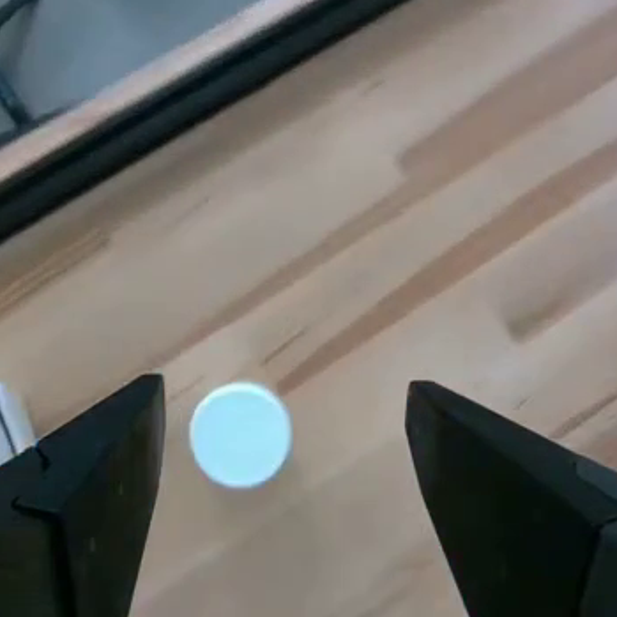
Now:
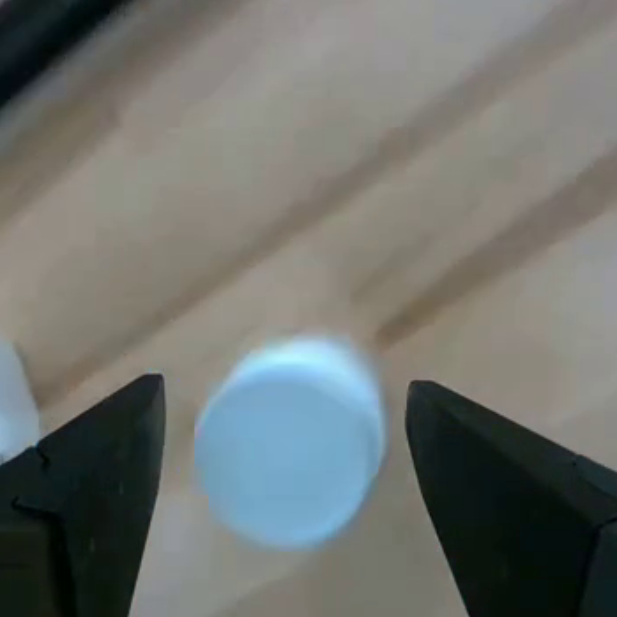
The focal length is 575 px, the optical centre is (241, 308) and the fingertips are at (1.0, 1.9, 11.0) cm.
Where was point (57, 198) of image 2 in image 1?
[60, 291]
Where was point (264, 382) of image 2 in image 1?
[221, 405]
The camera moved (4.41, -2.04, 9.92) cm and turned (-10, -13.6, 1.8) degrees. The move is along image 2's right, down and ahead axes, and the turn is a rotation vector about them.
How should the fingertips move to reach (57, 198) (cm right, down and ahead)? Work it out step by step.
Match in image 1: (60, 291)
Lens distortion: small
With the camera's turn undone = (60, 291) rotated by (10, 13.6, -1.8) degrees = (198, 195)
Parallax in x = 198 - 57 = 141 px
Pixels from centre = 198 - 241 = -43 px
Depth = (focal length * move right - pixels from centre * move ahead) / parallax = (575 * 4.41 - (-43) * 9.92) / 141 = (2535.75 - (-426.56)) / 141 = 2962.31 / 141 = 21.0 cm
Right of the camera = (x - centre x) * depth / focal length = (57 - 241) * 21.0 / 575 = -6.7 cm
Down from the camera = (y - centre y) * depth / focal length = (198 - 308) * 21.0 / 575 = -4.0 cm
Offset = (right, down, depth) - fingertips = (-6.7, -4.0, 21.0) - (1.0, 1.9, 11.0) = (-7.7, -5.9, 10.0) cm
Between the fingers? no
